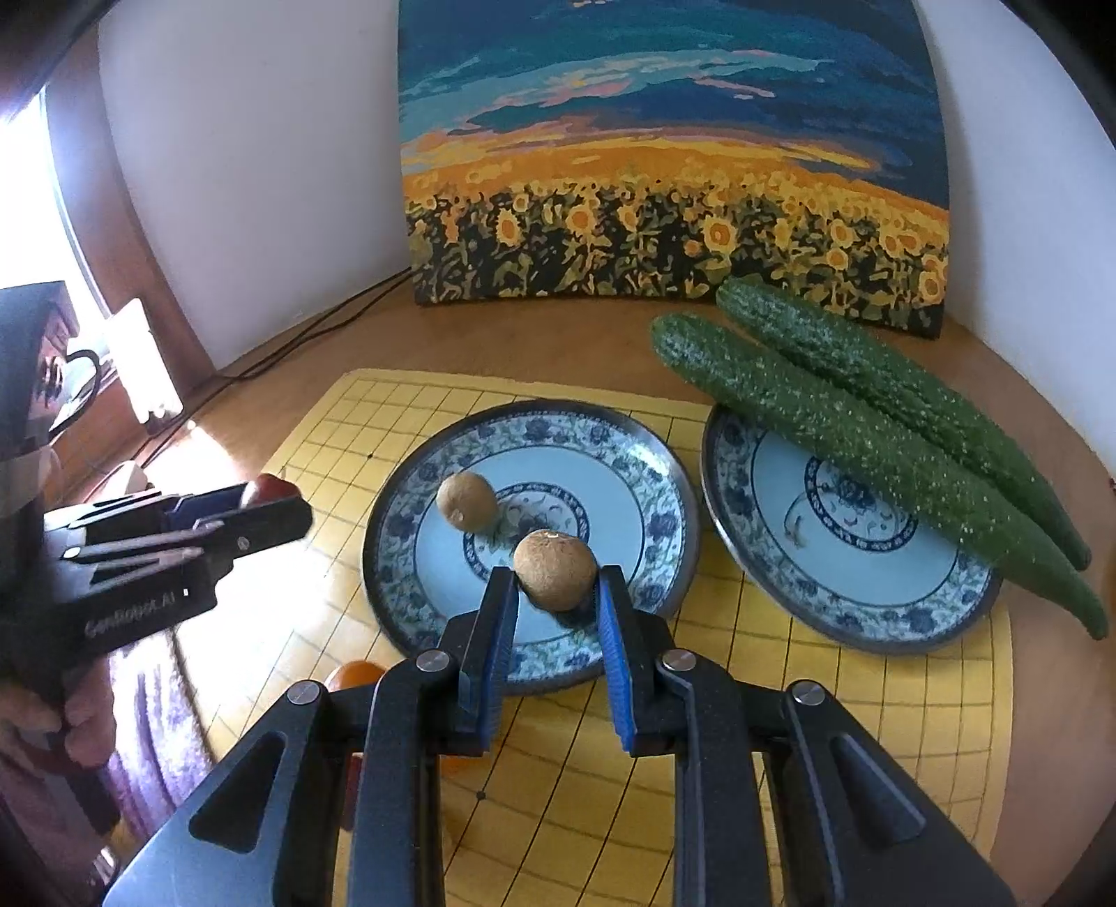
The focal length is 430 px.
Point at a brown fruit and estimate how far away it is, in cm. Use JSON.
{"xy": [556, 565], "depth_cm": 11.4}
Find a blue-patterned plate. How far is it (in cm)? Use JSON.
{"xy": [583, 470], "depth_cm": 20.7}
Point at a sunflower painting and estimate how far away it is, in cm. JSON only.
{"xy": [586, 146], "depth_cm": 26.8}
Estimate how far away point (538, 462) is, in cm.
21.5
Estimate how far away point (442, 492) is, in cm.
18.1
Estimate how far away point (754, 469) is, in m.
0.19
